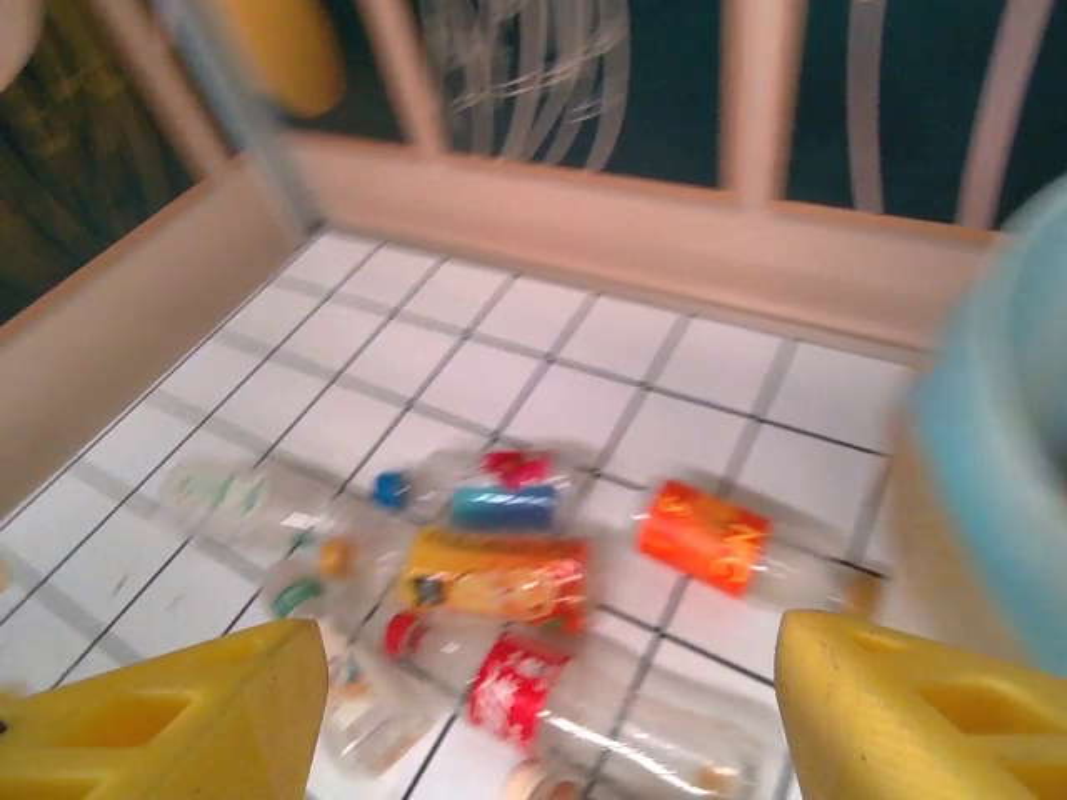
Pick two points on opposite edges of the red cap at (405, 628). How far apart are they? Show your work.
Actual size: about 3.0 cm
Edges: (392, 655), (414, 614)
Size in the image = sqrt((414 - 392)^2 + (655 - 614)^2) = 47 px
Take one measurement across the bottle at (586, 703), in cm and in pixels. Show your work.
Actual size: about 24.7 cm
Edges: (387, 626), (758, 771)
Size in the image = sqrt((758 - 387)^2 + (771 - 626)^2) = 398 px
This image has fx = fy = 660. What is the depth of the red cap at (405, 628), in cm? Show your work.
Depth = focal length * actual size / size in the image = 660 * 3.0 / 47 = 42.1 cm
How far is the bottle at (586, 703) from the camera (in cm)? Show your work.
Depth = focal length * actual size / size in the image = 660 * 24.7 / 398 = 41.0 cm
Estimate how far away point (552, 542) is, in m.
0.446
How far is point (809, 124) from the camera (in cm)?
48.7
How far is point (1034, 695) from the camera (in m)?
0.065
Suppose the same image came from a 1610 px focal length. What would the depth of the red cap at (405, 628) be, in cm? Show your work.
Depth = focal length * actual size / size in the image = 1610 * 3.0 / 47 = 102.8 cm
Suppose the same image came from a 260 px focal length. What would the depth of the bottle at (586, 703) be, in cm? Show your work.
Depth = focal length * actual size / size in the image = 260 * 24.7 / 398 = 16.1 cm
